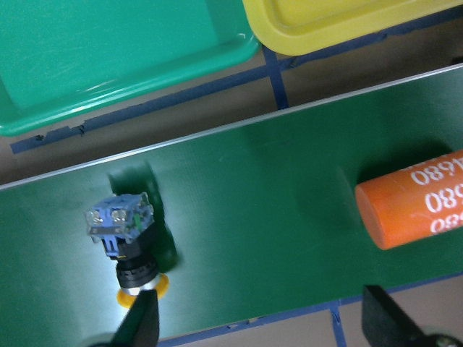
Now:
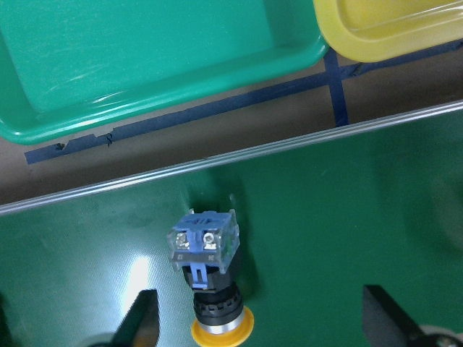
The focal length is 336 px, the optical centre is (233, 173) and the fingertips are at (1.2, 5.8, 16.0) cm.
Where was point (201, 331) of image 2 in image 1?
[124, 295]
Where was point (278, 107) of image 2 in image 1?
[226, 97]
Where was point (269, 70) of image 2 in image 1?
[211, 65]
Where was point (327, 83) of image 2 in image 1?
[268, 75]
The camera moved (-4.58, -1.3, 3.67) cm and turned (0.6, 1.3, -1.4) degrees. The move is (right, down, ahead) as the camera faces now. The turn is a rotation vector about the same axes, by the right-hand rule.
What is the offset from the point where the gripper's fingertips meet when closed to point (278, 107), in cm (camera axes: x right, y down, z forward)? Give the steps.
Same point in image 1: (226, 97)
Lens distortion: small
With the camera's turn undone = (226, 97) rotated by (-0.6, -1.3, 1.4) degrees = (220, 100)
Disparity in x = 220 - 278 = -58 px
Pixels from centre = 220 - 233 = -13 px
Depth = (focal length · move right - pixels from centre · move ahead) / disparity = (336 · (-4.58) - (-13) · 3.67) / (-58) = (-1538.88 - (-47.71)) / (-58) = -1491.17 / (-58) = 25.7 cm
Right of the camera = (x - centre x) · depth / focal length = (278 - 233) · 25.7 / 336 = 3.4 cm
Down from the camera = (y - centre y) · depth / focal length = (107 - 173) · 25.7 / 336 = -5.0 cm
Offset = (right, down, depth) - fingertips = (3.4, -5.0, 25.7) - (1.2, 5.8, 16.0) = (2.2, -10.8, 9.7) cm
Would closing now pinch that exact spot? no
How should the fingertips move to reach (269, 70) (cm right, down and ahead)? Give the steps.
Same point in image 1: (211, 65)
Lens distortion: small
With the camera's turn undone = (211, 65) rotated by (-0.6, -1.3, 1.4) degrees = (206, 68)
Disparity in x = 206 - 269 = -63 px
Pixels from centre = 206 - 233 = -27 px
Depth = (focal length · move right - pixels from centre · move ahead) / disparity = (336 · (-4.58) - (-27) · 3.67) / (-63) = (-1538.88 - (-99.09)) / (-63) = -1439.79 / (-63) = 22.9 cm
Right of the camera = (x - centre x) · depth / focal length = (269 - 233) · 22.9 / 336 = 2.5 cm
Down from the camera = (y - centre y) · depth / focal length = (70 - 173) · 22.9 / 336 = -7.0 cm
Offset = (right, down, depth) - fingertips = (2.5, -7.0, 22.9) - (1.2, 5.8, 16.0) = (1.3, -12.8, 6.9) cm
Would closing now pinch that exact spot? no
